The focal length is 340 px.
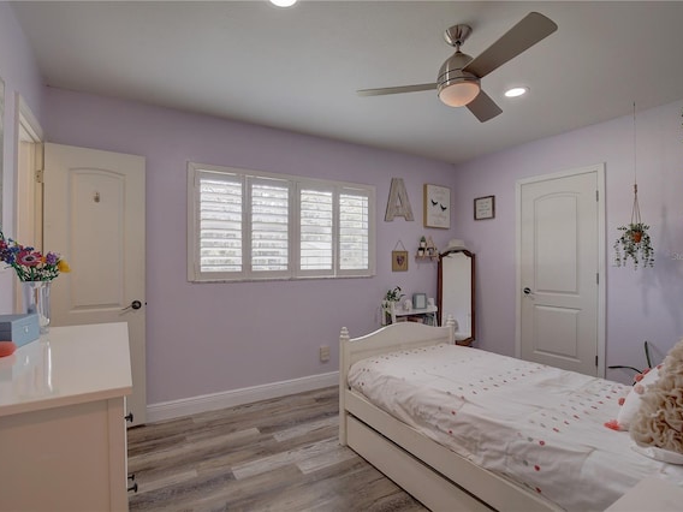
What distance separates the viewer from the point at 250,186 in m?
3.13

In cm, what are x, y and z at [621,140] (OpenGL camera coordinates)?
(242, 101, -308)

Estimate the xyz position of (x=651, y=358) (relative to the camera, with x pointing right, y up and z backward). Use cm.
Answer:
(249, -83, -287)

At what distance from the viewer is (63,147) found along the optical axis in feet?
7.70

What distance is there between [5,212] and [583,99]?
12.3ft

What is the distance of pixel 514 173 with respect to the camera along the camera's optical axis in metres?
3.88

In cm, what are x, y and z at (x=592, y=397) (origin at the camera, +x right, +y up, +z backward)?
(124, -70, -176)

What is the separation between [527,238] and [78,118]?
4225 millimetres

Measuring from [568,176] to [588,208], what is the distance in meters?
0.37

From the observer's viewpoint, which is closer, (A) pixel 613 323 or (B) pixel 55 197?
(B) pixel 55 197

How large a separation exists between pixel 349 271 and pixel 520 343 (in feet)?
6.59

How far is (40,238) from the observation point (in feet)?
7.55

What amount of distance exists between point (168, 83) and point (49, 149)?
93cm

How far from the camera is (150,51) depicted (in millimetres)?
2033

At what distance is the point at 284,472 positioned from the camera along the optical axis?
2085 mm

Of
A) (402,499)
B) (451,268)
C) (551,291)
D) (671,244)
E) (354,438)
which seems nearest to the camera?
(402,499)

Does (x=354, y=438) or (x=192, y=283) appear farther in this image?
(x=192, y=283)

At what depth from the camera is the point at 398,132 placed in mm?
3441

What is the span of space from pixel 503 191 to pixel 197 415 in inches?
152

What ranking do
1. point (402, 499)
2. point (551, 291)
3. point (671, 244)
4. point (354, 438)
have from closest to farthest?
point (402, 499) → point (354, 438) → point (671, 244) → point (551, 291)

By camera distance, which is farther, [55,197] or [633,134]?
[633,134]

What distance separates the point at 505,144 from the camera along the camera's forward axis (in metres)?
3.82

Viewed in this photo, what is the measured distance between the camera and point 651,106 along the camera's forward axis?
2.86 m
